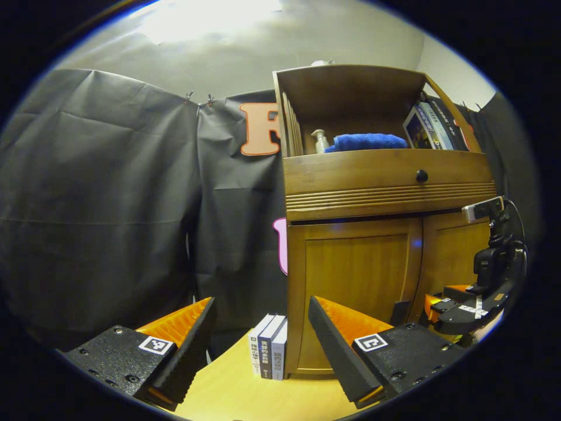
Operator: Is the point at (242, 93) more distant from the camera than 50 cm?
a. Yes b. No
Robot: a
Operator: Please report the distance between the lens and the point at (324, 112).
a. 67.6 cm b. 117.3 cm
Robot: a
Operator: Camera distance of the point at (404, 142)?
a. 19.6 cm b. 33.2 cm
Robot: b
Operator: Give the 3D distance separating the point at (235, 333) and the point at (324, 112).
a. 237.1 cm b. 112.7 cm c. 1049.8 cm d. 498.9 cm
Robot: b
